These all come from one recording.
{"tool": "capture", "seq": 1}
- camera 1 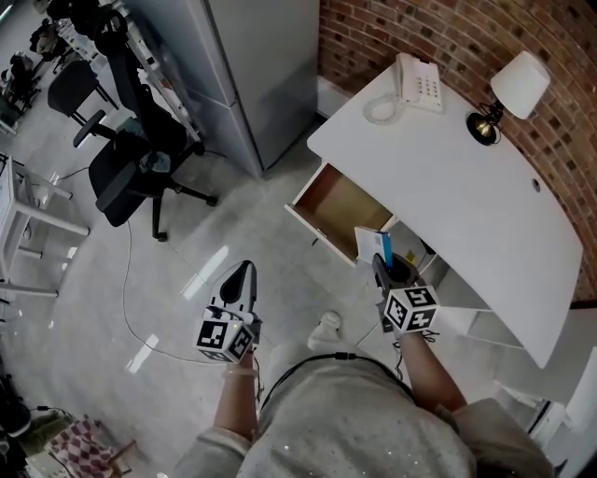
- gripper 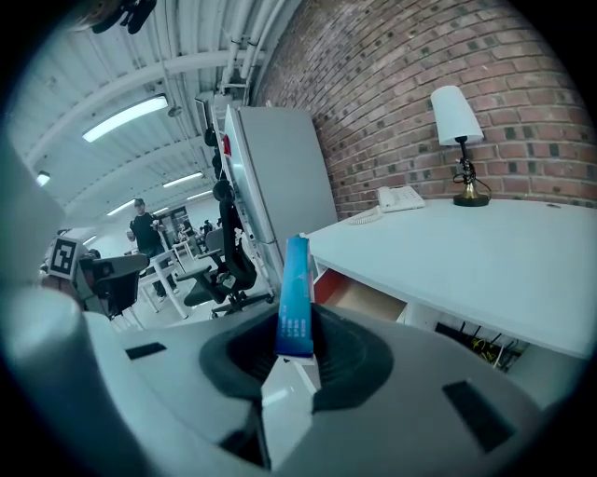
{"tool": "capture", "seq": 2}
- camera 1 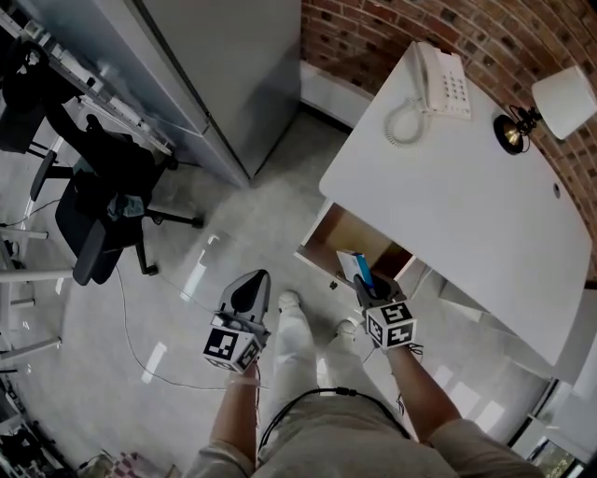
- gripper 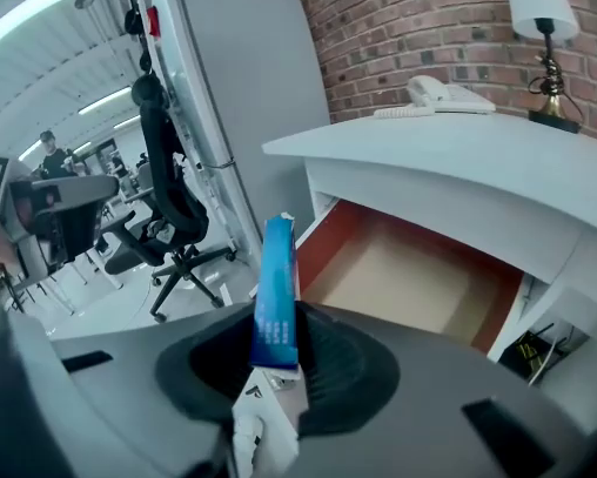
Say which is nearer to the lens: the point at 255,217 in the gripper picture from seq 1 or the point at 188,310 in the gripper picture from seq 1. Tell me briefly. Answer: The point at 255,217 in the gripper picture from seq 1 is closest.
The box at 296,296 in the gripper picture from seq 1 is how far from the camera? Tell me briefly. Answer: The box at 296,296 in the gripper picture from seq 1 sits about 10.1 cm away.
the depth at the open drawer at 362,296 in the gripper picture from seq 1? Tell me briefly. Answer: It's about 40.8 cm away.
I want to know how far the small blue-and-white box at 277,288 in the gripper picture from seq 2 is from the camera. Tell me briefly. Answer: Estimated at 10.4 cm.
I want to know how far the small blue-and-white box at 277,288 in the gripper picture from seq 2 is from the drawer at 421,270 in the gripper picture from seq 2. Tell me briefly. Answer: It comes to 26.8 cm.
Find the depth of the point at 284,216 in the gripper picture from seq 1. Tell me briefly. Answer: About 79.4 cm from the camera.
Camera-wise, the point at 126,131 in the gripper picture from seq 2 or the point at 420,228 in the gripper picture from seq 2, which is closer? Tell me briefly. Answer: The point at 420,228 in the gripper picture from seq 2 is closest.
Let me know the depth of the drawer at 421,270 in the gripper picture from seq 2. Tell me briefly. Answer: I'd estimate 26.5 cm.
